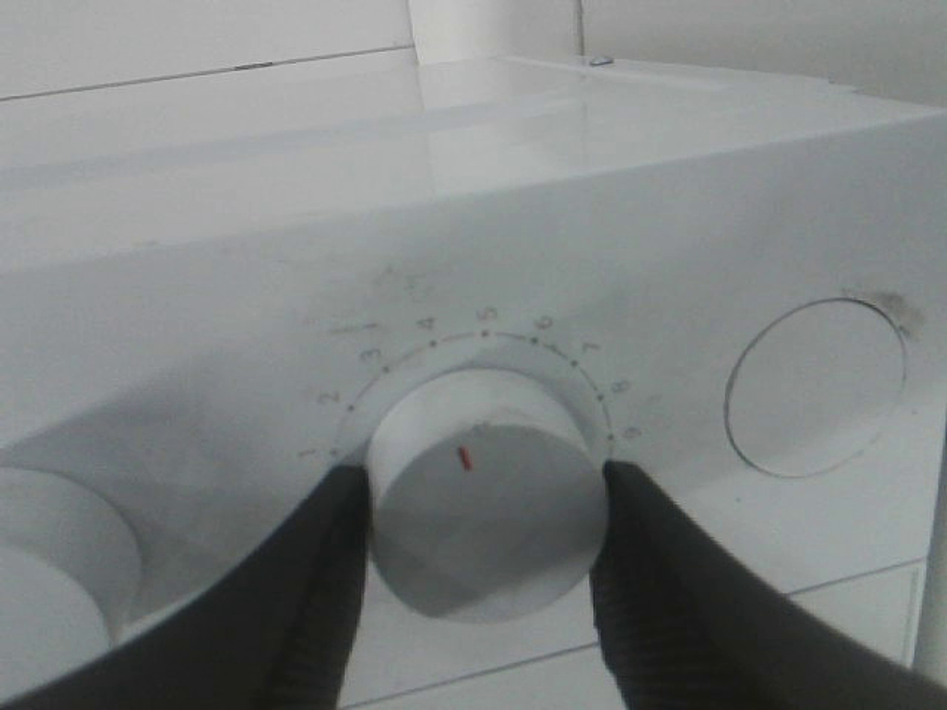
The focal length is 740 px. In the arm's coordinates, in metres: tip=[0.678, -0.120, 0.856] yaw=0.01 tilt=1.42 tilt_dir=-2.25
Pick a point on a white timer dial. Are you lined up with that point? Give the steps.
White timer dial: pixel (483, 496)
Spot straight below the gripper: (474, 517)
Gap right in the picture ≈ -0.001 m
Gap up in the picture ≈ 0.015 m
Picture right, in the arm's axes = (cos(yaw), sin(yaw)) = (cos(0.01), sin(0.01)) = (1.000, 0.010)
Picture up, in the arm's axes = (-sin(yaw), cos(yaw)) = (-0.010, 1.000)
Move = gap right × picture right + gap up × picture up = -0.001 × (1.000, 0.010) + 0.015 × (-0.010, 1.000) = (-0.001, 0.015) m
Goal = tip + move = (0.678, -0.120) + (-0.001, 0.015) = (0.677, -0.105) m
Distance to move = √((-0.001)² + 0.015²) = 0.015 m
Lined up (within 0.02 m)? 0.015 < 0.02, so yes
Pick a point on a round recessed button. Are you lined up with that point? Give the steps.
Round recessed button: pixel (816, 388)
Spot straight below the gripper: (474, 517)
Gap right in the picture ≈ -0.009 m, after correcting for the viewing angle (in raw pixels, the point is right of the landing spot)
Gap up in the picture ≈ -0.004 m
Picture right, in the arm's axes = (cos(yaw), sin(yaw)) = (cos(0.01), sin(0.01)) = (1.000, 0.010)
Picture up, in the arm's axes = (-sin(yaw), cos(yaw)) = (-0.010, 1.000)
Move = gap right × picture right + gap up × picture up = -0.009 × (1.000, 0.010) + (-0.004) × (-0.010, 1.000) = (-0.009, -0.004) m
Goal = tip + move = (0.678, -0.120) + (-0.009, -0.004) = (0.669, -0.124) m
Distance to move = √((-0.009)² + (-0.004)²) = 0.010 m
Lined up (within 0.02 m)? 0.010 < 0.02, so yes
